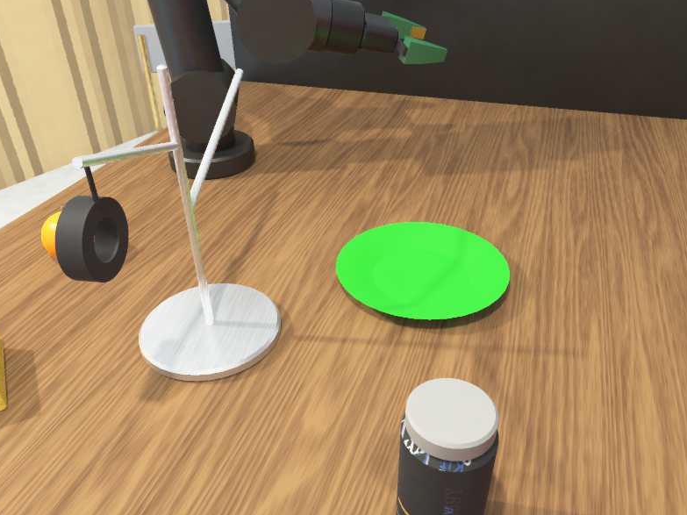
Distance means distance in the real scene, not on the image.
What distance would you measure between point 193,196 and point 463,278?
0.327m

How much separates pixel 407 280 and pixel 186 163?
0.437m

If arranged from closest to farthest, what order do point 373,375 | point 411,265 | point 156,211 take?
point 373,375
point 411,265
point 156,211

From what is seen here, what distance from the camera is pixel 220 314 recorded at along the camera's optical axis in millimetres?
615

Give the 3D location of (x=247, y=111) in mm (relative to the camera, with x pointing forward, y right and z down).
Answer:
(1193, -198, -302)

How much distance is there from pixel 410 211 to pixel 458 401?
0.495 m

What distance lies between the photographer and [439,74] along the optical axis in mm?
1216

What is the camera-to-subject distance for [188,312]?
0.619 m

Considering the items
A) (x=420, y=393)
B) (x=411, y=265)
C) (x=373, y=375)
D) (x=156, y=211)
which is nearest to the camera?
(x=420, y=393)

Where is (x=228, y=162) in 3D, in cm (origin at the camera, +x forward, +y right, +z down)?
(91.7, -18.3, -15.1)

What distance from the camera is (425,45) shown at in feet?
2.766

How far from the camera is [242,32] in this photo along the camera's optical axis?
30.66 inches

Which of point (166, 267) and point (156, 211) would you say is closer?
point (166, 267)

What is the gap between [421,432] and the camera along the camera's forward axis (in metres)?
0.339

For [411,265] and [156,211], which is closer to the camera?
[411,265]

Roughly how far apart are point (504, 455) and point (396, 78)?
0.953m

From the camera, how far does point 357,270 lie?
2.245ft

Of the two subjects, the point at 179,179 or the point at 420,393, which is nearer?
the point at 420,393

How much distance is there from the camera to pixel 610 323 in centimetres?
61.3

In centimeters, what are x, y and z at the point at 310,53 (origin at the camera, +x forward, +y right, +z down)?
(128.6, -7.5, -45.4)

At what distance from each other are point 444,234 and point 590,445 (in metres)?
0.329

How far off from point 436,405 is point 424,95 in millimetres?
1006

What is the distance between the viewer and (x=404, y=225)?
0.756 m
